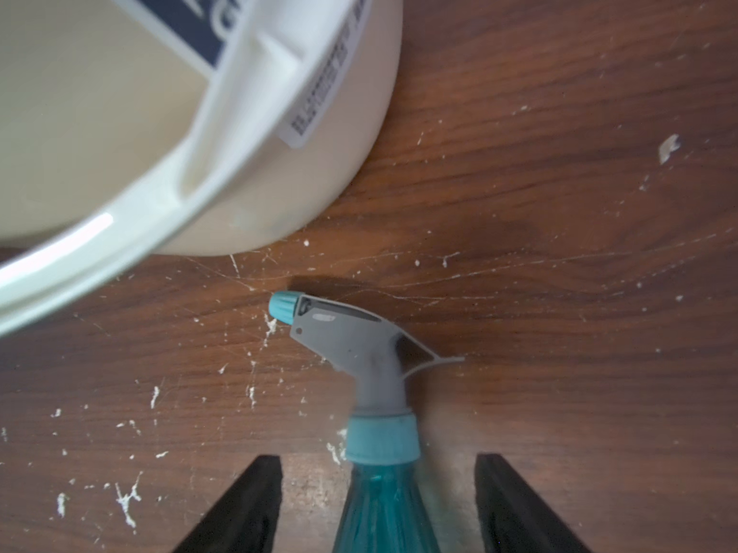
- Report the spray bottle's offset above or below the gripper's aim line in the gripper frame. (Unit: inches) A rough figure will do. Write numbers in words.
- Down by two inches
